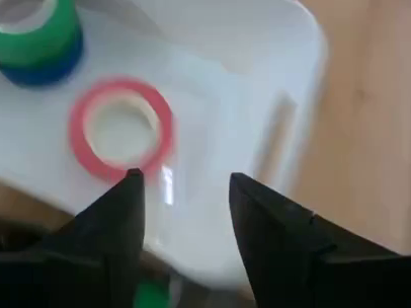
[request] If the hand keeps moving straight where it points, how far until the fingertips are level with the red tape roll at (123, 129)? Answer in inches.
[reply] 4.5 in
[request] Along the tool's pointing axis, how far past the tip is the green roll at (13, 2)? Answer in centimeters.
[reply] 10.5 cm
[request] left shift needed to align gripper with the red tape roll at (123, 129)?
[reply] yes
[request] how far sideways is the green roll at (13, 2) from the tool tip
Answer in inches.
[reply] left by 3.7 in
